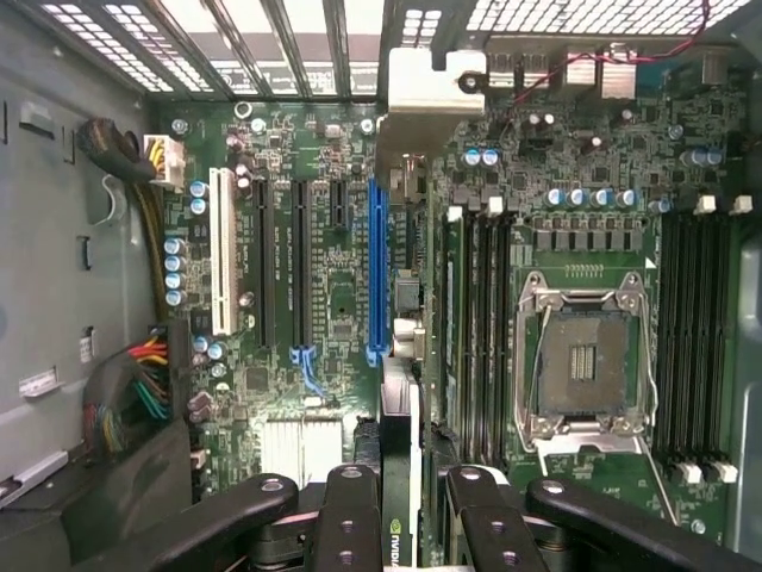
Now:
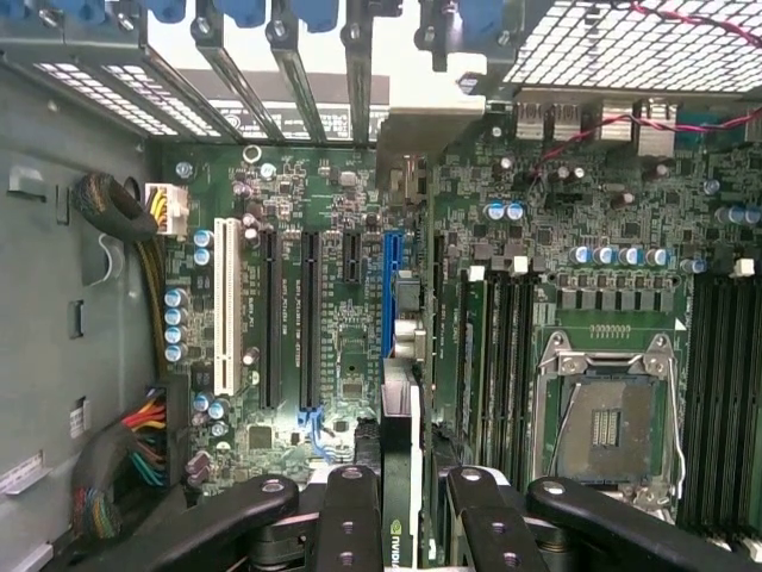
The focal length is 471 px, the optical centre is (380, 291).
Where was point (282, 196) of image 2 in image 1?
[272, 149]
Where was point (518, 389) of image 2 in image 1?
[498, 326]
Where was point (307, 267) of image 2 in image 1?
[297, 213]
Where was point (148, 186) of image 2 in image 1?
[146, 137]
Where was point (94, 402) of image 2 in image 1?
[101, 333]
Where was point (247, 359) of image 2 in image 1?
[242, 302]
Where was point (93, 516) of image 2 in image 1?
[103, 430]
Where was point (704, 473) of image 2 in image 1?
[676, 402]
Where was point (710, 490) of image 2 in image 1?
[682, 419]
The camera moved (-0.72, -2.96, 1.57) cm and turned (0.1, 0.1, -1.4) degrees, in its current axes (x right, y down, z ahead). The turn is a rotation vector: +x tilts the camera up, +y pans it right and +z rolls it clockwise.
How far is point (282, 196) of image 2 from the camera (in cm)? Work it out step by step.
Match in image 1: (272, 149)
Lens distortion: small
Corrected for the turn = (272, 149) rotated by (-0.1, -0.1, 1.4) degrees = (275, 147)
Parallax in y = 147 - 196 = -49 px
Pixels from centre = 147 - 291 = -144 px
Depth = (focal length * move down - pixels from centre * move ahead) / parallax = (471 * (-2.96) - (-144) * 1.57) / (-49) = (-1394.16 - (-226.08)) / (-49) = -1168.08 / (-49) = 23.8 cm
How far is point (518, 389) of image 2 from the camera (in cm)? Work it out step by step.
Match in image 1: (498, 326)
Lens distortion: small
Corrected for the turn = (498, 326) rotated by (-0.1, -0.1, 1.4) degrees = (496, 330)
Parallax in y = 330 - 389 = -59 px
Pixels from centre = 330 - 291 = 39 px
Depth = (focal length * move down - pixels from centre * move ahead) / parallax = (471 * (-2.96) - 39 * 1.57) / (-59) = (-1394.16 - 61.23) / (-59) = -1455.39 / (-59) = 24.7 cm
